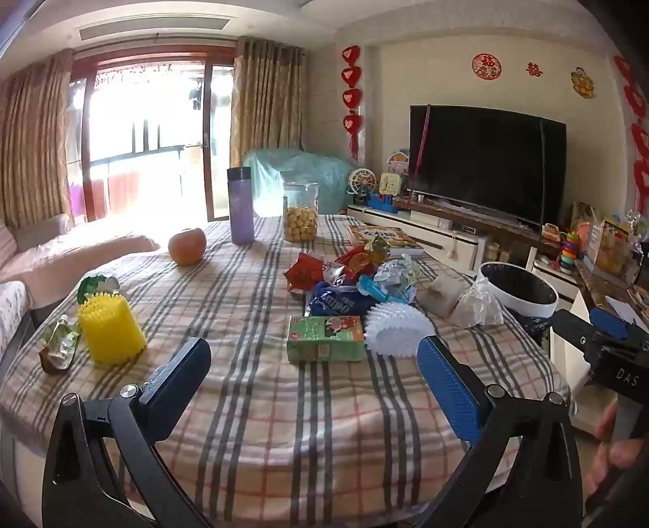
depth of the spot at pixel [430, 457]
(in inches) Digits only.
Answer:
5.9
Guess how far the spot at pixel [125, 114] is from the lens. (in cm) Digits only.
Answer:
232.9
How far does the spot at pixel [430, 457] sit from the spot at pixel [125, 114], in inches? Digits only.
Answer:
167.9
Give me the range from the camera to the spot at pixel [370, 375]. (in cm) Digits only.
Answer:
25.0
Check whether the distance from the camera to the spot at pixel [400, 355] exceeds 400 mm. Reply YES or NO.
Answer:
NO
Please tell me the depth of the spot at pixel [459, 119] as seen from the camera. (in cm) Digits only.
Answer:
129.7
